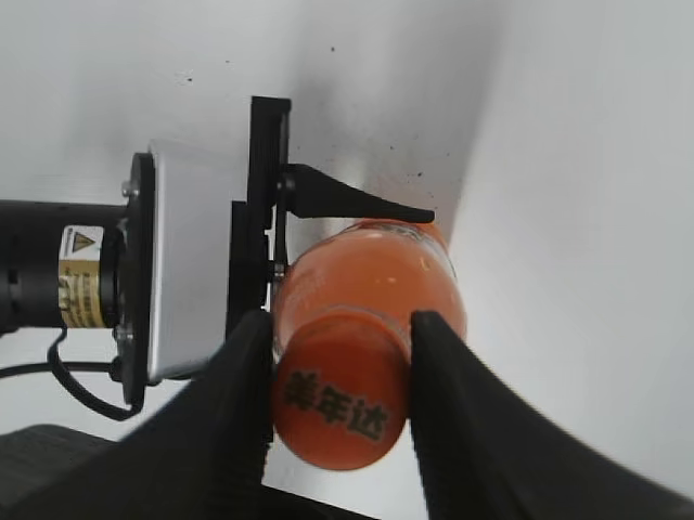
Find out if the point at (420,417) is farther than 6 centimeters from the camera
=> Yes.
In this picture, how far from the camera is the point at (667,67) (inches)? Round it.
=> Approximately 13 inches.
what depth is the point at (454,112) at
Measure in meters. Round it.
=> Approximately 0.36 meters.
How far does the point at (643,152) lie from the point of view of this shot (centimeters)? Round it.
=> Approximately 34 centimeters.
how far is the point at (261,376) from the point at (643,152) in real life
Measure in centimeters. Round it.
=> Approximately 32 centimeters.
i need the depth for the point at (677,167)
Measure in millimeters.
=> Approximately 338 millimeters.
